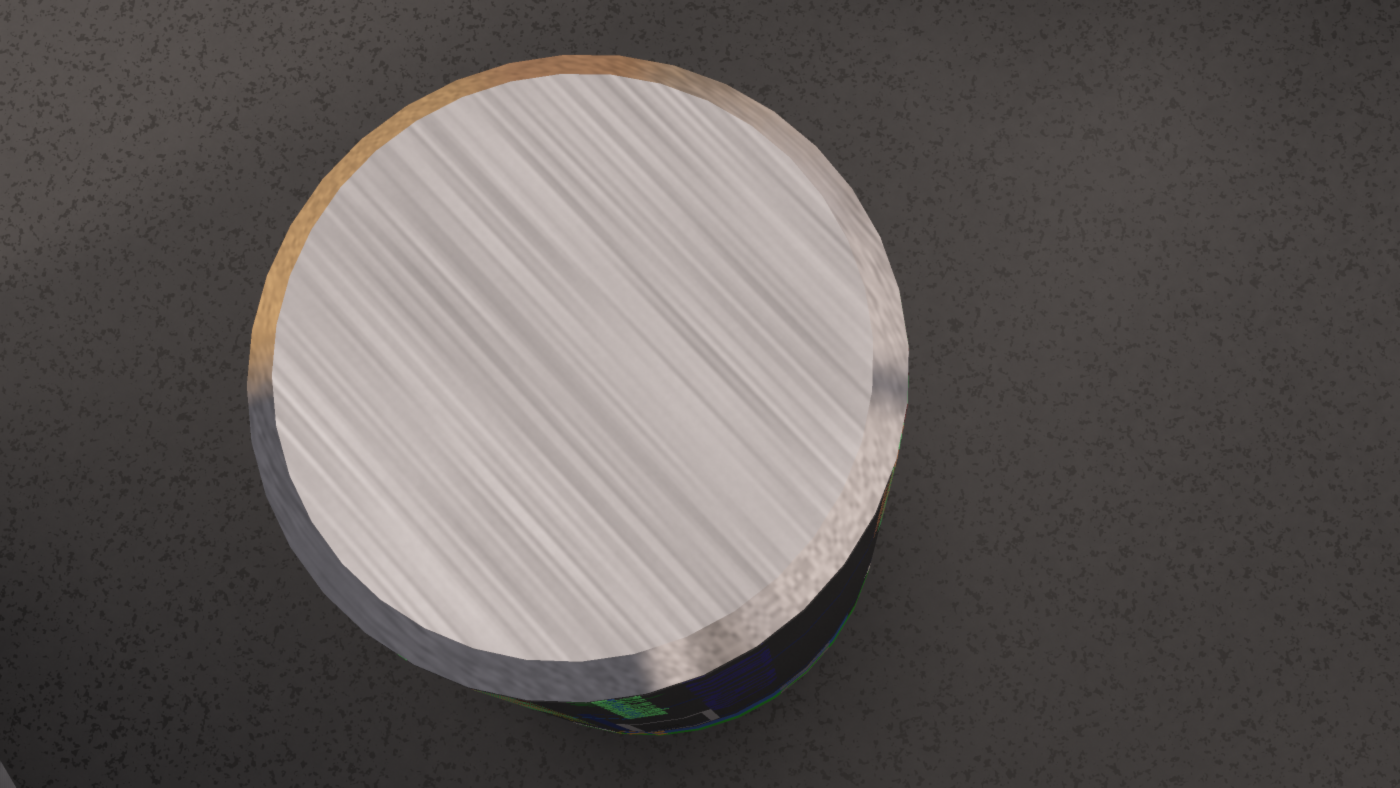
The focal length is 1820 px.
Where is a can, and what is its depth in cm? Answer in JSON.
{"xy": [585, 392], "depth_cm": 19.8}
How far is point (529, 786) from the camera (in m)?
0.298
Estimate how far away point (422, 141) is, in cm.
20.5
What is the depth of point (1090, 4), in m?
0.321
